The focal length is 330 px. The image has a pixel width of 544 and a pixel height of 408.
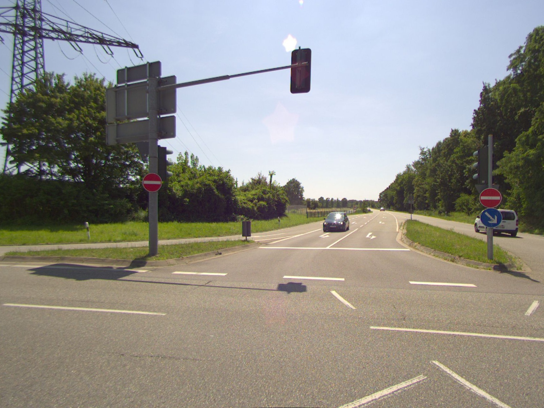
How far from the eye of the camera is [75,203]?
24487mm

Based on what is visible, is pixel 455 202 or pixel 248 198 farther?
pixel 455 202

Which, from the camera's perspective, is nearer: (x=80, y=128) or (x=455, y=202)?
(x=80, y=128)

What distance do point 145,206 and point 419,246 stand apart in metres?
22.3

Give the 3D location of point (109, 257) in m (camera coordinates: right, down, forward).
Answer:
(-4.86, 1.55, 10.34)

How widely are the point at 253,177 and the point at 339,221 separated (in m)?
18.3

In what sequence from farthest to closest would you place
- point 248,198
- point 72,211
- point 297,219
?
1. point 297,219
2. point 248,198
3. point 72,211

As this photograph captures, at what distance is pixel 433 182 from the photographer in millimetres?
60119

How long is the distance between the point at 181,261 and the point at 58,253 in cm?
397

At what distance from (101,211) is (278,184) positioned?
21664mm

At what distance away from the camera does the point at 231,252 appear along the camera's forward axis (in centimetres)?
1253

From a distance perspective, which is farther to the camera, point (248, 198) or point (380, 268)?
point (248, 198)

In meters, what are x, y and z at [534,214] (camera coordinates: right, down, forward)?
(23.88, 0.94, 29.10)

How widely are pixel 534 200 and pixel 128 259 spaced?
104ft

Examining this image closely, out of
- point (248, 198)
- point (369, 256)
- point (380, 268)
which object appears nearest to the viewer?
point (380, 268)

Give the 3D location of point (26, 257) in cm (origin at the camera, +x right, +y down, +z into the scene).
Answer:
(-762, 161, 1087)

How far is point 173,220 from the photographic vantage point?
28427mm

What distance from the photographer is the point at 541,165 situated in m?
28.7

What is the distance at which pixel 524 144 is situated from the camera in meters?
30.3

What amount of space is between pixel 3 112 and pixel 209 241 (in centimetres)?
2252

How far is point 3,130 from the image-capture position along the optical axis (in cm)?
2476

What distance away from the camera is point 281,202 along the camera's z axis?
41766 mm

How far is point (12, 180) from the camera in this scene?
22811 millimetres
